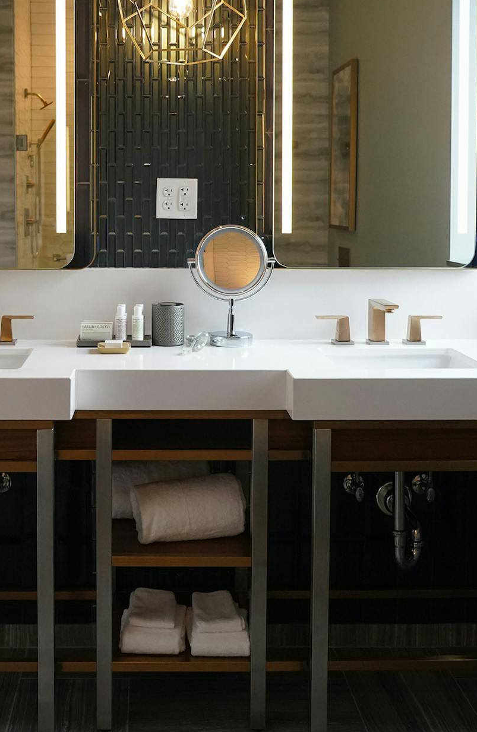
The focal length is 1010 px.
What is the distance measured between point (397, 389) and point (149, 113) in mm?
1050

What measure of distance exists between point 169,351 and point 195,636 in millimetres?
704

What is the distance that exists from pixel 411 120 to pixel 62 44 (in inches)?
38.5

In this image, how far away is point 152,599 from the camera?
267 cm

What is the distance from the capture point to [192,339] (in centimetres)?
263

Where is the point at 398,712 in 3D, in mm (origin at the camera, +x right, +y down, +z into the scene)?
(396, 861, 2610)

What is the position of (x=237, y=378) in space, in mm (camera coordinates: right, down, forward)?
(-4, 27, 2319)

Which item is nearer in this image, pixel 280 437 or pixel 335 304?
pixel 280 437

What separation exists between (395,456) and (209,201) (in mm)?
895

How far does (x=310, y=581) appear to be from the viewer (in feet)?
9.02

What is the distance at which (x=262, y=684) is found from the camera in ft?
8.04

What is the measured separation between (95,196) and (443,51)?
1031mm

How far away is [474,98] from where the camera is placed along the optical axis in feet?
9.17

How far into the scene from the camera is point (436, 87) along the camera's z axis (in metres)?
2.79

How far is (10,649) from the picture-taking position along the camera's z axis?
2896mm

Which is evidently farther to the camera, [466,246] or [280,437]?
[466,246]

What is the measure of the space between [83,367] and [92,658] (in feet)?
2.86

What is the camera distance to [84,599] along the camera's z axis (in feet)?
9.04

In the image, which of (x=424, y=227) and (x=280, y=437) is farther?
(x=424, y=227)

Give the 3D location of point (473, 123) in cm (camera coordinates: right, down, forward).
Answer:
(64, -67, 280)

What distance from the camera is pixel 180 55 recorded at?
8.84 ft
